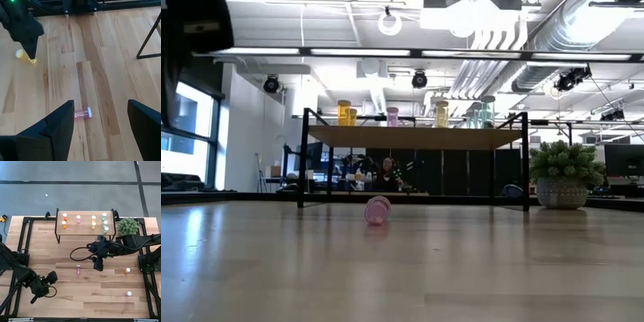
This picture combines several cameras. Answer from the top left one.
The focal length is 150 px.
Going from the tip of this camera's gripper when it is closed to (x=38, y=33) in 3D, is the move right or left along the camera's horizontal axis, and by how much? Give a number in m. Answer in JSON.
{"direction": "left", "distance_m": 0.104}

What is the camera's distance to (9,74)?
1.467ft

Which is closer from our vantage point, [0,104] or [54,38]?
[0,104]

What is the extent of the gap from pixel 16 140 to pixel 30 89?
1.333ft

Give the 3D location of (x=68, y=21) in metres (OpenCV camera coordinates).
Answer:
(-0.044, -0.219, 0.537)

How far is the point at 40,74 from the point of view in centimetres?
44.4

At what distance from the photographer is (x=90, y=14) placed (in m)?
0.551

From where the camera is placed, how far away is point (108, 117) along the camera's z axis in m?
0.383

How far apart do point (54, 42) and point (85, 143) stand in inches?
13.09

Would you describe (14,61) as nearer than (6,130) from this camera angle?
No

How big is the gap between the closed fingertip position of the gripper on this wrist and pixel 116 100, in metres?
0.309

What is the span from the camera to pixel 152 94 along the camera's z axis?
1.333 ft

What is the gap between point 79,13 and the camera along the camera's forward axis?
1.807 ft

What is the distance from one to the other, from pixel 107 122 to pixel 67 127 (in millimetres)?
316

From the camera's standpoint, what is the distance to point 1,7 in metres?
0.284

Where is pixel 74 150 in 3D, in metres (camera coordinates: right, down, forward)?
(-0.015, 0.170, 0.351)

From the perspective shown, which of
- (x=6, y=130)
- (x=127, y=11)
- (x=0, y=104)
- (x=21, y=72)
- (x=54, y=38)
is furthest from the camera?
(x=127, y=11)

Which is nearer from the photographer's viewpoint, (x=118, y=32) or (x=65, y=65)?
(x=65, y=65)

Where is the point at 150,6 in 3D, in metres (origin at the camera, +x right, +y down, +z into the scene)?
(0.285, -0.298, 0.565)

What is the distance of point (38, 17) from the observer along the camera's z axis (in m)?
0.548

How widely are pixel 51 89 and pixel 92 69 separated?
13.7cm

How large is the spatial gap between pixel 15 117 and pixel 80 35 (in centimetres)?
32.6

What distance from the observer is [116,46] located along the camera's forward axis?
0.483 m

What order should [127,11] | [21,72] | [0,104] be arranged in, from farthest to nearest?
1. [127,11]
2. [21,72]
3. [0,104]

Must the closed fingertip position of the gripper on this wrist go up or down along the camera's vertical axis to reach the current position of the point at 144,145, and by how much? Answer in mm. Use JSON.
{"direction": "down", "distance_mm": 18}

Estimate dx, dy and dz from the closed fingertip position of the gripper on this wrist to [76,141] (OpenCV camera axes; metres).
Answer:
(-0.026, 0.132, 0.252)

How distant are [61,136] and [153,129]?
0.046m
